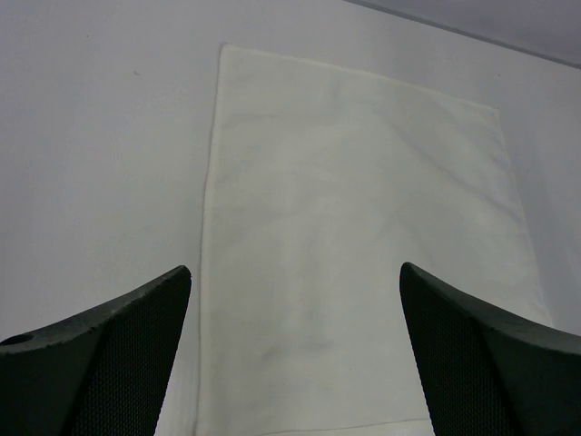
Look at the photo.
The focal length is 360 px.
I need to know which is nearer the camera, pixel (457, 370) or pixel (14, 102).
Pixel (457, 370) is nearer.
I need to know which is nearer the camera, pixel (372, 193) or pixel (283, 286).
Pixel (283, 286) is nearer.
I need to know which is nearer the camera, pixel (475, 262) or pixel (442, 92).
Pixel (475, 262) is nearer.
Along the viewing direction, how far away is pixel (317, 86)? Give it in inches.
Roughly 19.8 inches.
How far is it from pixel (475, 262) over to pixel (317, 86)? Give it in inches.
approx 13.0 inches
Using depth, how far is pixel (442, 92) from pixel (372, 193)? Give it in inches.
Straight line: 9.7 inches.
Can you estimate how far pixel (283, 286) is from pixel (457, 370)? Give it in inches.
They're about 12.3 inches apart.
